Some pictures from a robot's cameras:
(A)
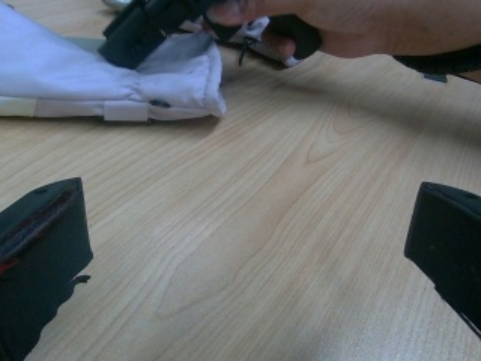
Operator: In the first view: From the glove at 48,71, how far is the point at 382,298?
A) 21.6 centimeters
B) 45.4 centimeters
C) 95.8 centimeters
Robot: A
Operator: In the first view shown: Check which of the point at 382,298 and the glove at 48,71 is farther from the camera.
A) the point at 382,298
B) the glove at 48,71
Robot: B
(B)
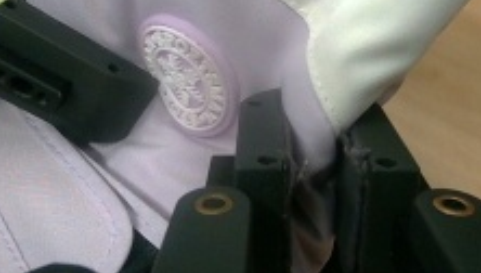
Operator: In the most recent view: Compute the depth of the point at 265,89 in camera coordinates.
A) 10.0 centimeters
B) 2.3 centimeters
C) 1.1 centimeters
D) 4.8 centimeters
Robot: A
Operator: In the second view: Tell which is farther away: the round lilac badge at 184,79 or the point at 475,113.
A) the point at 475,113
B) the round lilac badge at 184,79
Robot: A
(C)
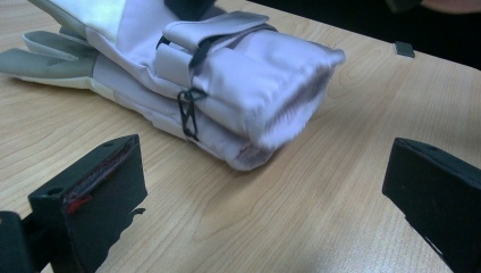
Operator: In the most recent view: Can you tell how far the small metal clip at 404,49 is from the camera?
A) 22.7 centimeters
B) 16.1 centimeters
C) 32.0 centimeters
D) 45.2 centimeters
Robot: C
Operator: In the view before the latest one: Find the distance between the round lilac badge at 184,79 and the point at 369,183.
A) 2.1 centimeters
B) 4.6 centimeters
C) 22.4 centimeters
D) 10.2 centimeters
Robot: B
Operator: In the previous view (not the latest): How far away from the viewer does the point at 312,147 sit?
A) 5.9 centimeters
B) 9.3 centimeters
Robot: B
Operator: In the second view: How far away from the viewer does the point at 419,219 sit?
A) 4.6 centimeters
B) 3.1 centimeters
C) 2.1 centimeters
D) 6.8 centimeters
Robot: D
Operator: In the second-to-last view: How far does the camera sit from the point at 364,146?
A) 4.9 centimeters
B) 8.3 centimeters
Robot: B
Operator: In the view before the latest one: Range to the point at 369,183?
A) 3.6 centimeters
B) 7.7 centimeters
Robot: B
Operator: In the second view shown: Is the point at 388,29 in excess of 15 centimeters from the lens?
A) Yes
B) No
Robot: B
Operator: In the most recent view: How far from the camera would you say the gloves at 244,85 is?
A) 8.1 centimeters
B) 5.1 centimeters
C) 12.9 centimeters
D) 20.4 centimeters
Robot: C
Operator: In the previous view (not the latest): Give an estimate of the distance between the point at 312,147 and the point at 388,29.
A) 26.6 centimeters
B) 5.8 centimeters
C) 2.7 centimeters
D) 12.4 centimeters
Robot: C
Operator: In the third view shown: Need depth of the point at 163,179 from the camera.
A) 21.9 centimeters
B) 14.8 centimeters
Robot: B
